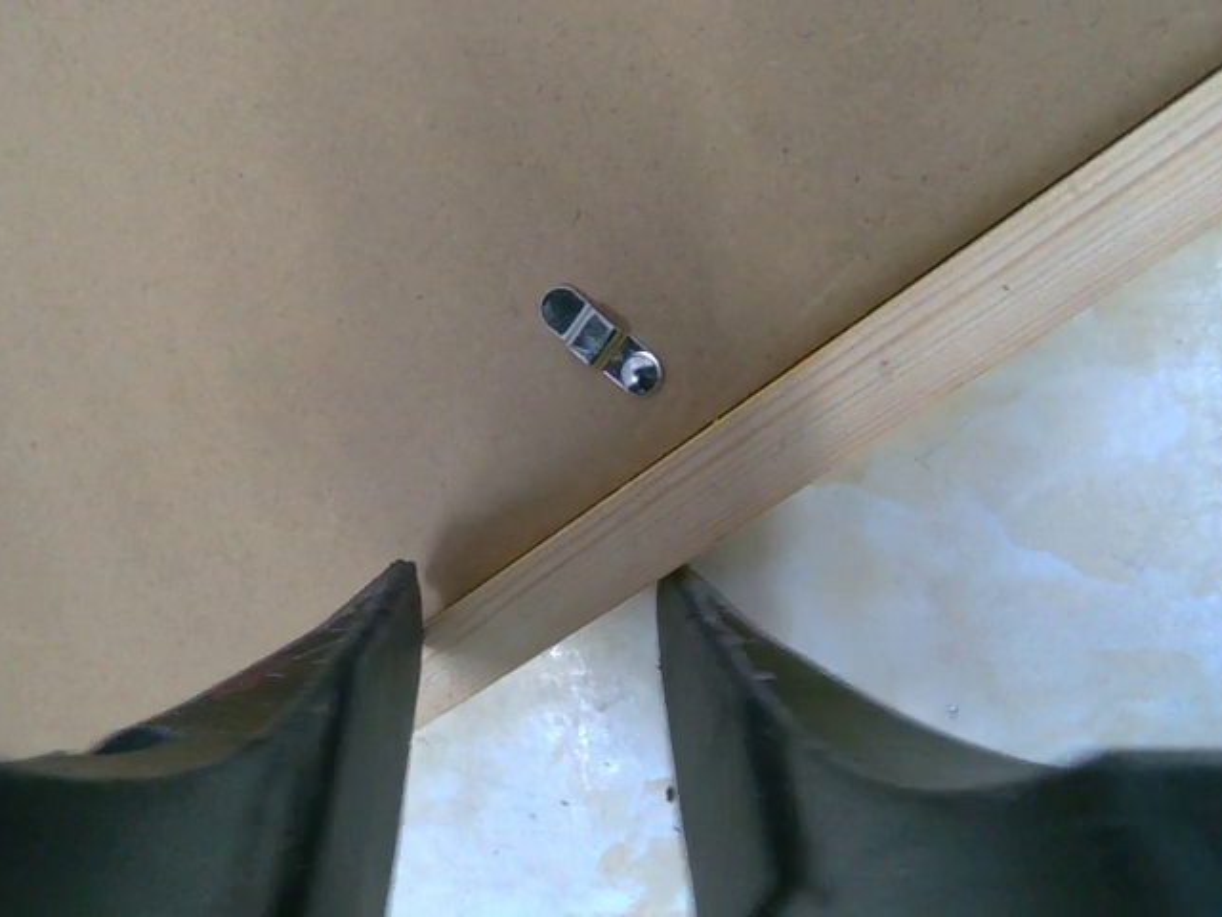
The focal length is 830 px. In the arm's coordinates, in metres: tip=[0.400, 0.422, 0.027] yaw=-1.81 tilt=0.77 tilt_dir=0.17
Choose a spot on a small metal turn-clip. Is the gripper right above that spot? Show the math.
Small metal turn-clip: pixel (604, 342)
Where the gripper would land: (542, 577)
Gap right in the picture ≈ 0.011 m
Gap up in the picture ≈ 0.042 m
Picture right, in the arm's axes = (cos(yaw), sin(yaw)) = (cos(-1.81), sin(-1.81)) = (-0.237, -0.972)
Picture up, in the arm's axes = (-sin(yaw), cos(yaw)) = (0.972, -0.237)
Move = gap right × picture right + gap up × picture up = 0.011 × (-0.237, -0.972) + 0.042 × (0.972, -0.237) = (0.038, -0.021) m
Goal = tip + move = (0.400, 0.422) + (0.038, -0.021) = (0.438, 0.401) m
Length of the move = √(0.038² + (-0.021)²) = 0.043 m
Lined up (within 0.02 m)? 0.043 ≥ 0.02, so no
